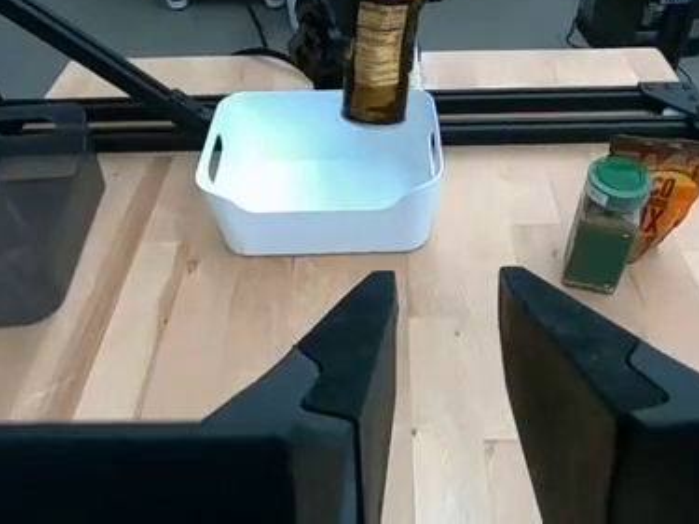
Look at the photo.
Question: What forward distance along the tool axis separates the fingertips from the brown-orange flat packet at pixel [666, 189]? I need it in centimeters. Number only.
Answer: 33

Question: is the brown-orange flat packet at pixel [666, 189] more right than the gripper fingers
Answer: yes

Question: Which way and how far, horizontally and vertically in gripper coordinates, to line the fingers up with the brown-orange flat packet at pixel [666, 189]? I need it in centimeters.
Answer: right by 20, down by 10

